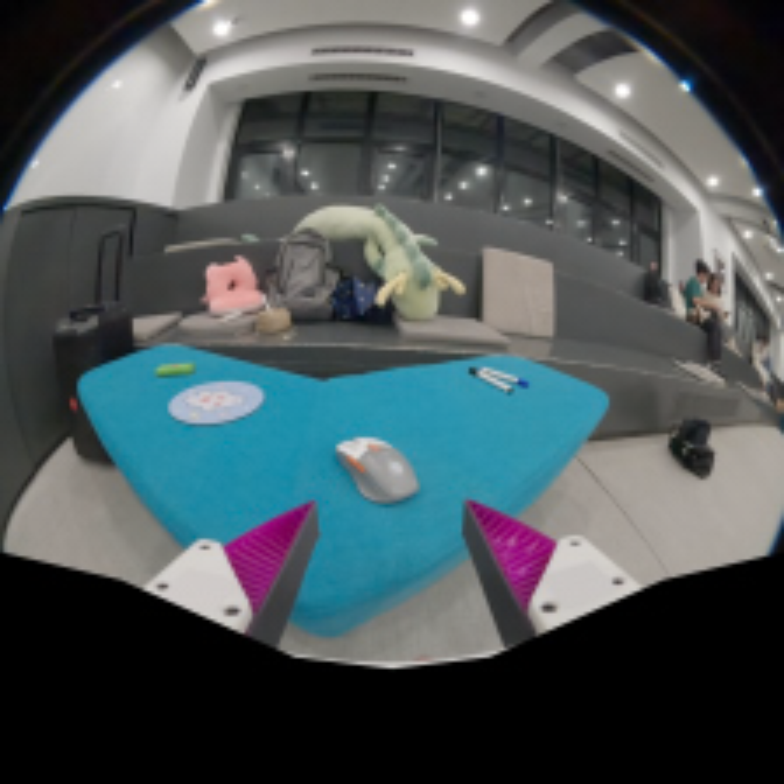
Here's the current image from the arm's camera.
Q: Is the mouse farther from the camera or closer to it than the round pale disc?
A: Closer.
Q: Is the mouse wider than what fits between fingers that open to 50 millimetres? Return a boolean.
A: True
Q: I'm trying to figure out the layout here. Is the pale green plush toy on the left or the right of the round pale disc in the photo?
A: Right.
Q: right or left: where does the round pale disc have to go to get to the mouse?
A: Right.
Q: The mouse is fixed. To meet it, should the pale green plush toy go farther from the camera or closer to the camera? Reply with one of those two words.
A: Closer.
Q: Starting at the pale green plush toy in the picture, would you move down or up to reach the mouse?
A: Down.
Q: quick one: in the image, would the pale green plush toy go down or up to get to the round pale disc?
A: Down.
